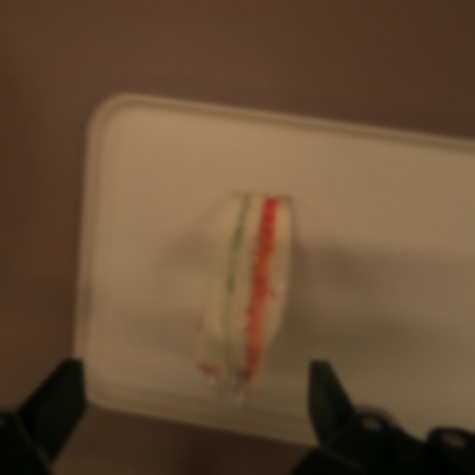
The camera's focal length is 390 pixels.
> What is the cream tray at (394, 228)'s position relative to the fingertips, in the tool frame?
right by 14.2 cm; up by 4.1 cm; forward by 14.3 cm
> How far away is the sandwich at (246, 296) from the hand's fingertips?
10.1 cm
